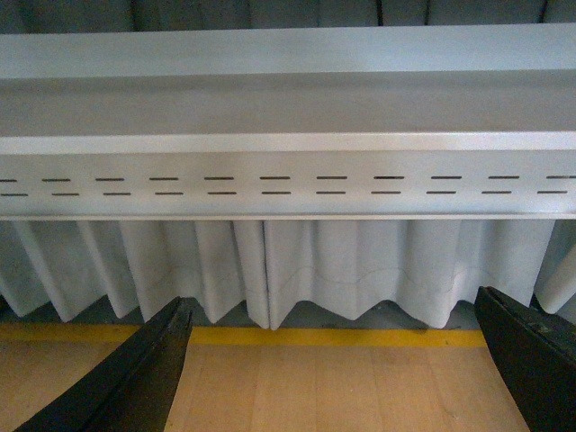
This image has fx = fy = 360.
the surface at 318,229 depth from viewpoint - 0.721 meters
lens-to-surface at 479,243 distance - 0.801 meters
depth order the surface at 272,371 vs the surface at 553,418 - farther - the surface at 272,371
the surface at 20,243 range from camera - 0.874 meters
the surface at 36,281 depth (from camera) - 0.776 meters
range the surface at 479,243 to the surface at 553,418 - 0.817 meters
